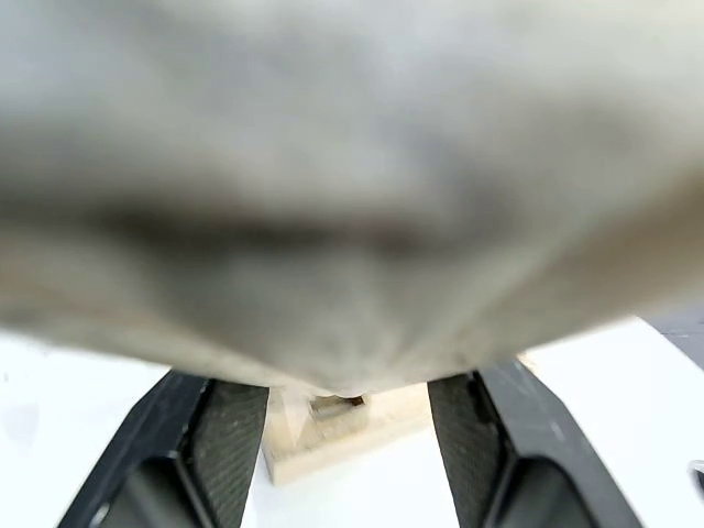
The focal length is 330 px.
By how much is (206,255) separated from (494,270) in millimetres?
44

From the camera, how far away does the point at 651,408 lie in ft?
1.02

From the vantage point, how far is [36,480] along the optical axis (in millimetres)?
181

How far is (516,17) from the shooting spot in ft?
0.20

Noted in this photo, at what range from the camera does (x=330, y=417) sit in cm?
22.7

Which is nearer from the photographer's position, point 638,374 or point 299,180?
point 299,180

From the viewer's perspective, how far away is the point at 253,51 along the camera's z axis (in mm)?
63

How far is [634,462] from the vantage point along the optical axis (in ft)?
0.86

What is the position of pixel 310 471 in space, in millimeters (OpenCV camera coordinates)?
(-23, 117, 211)

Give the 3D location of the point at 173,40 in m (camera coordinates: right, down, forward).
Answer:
(-0.034, -0.048, 0.066)

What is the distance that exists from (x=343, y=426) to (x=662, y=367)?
36.8cm

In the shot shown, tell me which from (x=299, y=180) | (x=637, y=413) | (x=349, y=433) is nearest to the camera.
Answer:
(x=299, y=180)

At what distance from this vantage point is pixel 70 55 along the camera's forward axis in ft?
0.21

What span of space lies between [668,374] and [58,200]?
19.69 inches

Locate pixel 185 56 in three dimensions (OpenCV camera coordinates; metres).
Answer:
(-0.031, -0.044, 0.064)

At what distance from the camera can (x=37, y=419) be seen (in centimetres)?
20.7

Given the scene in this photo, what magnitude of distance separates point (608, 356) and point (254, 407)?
1.361 ft

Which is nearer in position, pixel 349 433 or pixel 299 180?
pixel 299 180

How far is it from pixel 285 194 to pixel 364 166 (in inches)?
0.51

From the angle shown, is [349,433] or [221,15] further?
[349,433]

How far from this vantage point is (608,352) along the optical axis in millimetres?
362

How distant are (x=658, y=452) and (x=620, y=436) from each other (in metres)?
0.03

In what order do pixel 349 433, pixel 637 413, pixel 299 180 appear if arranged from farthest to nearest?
1. pixel 637 413
2. pixel 349 433
3. pixel 299 180
